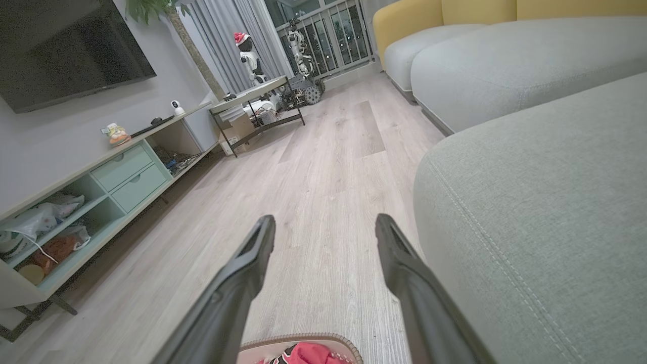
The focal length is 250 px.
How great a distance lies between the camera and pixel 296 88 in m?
3.31

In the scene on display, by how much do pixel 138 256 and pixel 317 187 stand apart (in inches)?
42.32

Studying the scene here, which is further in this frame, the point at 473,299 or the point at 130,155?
the point at 130,155

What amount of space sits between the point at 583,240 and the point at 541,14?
59.71 inches

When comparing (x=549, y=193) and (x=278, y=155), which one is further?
(x=278, y=155)

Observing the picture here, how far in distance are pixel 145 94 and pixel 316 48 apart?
2.42 meters

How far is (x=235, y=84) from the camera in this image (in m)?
3.62

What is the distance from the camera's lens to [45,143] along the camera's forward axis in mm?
1442

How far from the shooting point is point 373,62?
11.420ft

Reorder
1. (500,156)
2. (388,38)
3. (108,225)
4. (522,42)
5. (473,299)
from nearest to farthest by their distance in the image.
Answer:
(473,299) → (500,156) → (522,42) → (108,225) → (388,38)

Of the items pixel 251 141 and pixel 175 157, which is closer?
pixel 175 157

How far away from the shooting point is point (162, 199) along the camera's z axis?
2099mm

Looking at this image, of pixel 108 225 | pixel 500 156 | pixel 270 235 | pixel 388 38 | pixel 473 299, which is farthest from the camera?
pixel 388 38

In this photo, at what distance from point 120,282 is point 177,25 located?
265.5cm

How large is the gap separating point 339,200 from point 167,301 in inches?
30.61

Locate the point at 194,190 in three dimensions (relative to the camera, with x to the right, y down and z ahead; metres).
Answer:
(-0.999, 0.070, 1.964)

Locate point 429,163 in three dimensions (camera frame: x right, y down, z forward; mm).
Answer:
(201, -35, 475)

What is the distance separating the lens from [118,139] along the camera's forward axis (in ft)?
5.66

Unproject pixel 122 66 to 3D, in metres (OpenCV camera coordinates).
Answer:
(-1.665, -0.954, 2.041)

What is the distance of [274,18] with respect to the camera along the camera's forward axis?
3.60m

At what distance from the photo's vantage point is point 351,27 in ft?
11.53

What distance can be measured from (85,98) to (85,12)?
0.82 meters

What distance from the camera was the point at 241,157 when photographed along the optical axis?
2.27 m
